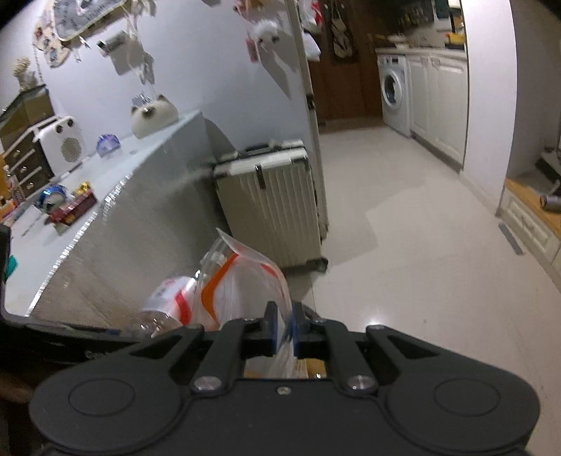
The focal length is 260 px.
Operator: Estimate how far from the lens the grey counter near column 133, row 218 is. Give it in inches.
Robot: 15.9
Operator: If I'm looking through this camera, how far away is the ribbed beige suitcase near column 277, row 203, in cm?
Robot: 92.6
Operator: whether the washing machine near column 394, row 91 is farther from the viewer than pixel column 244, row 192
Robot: Yes.
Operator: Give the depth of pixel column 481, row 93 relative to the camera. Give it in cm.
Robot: 98.7
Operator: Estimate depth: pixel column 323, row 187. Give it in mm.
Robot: 1158
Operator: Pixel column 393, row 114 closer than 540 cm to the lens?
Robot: Yes.
